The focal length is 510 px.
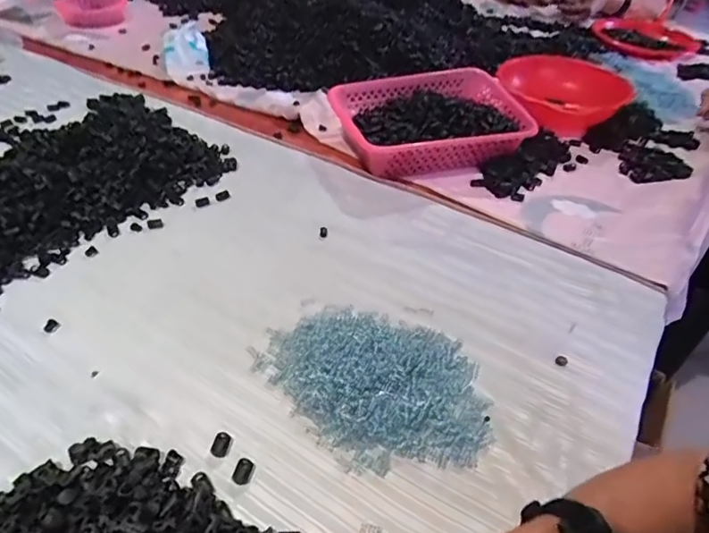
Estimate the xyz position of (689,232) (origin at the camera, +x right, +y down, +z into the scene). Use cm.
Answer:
(52.1, -5.3, 79.1)

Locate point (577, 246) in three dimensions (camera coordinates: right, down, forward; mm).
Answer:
(313, -28, 714)

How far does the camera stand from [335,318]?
572 millimetres

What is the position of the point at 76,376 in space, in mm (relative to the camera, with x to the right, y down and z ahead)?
(-276, 109, 505)

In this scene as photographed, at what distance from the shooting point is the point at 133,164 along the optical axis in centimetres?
72.6

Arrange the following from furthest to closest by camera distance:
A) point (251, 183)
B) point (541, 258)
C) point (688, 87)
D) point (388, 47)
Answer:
1. point (688, 87)
2. point (388, 47)
3. point (251, 183)
4. point (541, 258)

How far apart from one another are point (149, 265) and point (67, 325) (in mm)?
122

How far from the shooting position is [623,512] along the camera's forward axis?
0.374m

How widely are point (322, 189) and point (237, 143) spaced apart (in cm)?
18.0

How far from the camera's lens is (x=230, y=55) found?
1035 mm

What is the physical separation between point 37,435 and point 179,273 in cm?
23.9

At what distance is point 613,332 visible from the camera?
1.946ft

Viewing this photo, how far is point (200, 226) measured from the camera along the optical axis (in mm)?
693

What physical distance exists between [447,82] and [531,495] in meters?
0.708

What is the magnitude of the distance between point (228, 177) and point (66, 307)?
0.983ft

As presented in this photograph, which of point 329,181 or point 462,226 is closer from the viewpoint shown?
point 462,226

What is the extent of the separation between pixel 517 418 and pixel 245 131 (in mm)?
648

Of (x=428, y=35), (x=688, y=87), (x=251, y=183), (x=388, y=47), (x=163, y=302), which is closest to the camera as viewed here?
(x=163, y=302)

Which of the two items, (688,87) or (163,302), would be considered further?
(688,87)

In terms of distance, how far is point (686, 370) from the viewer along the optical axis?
1.249 m

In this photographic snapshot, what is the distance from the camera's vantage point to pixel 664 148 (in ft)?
3.195

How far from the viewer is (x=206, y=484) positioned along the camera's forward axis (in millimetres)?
425

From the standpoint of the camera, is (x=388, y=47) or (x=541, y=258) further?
(x=388, y=47)
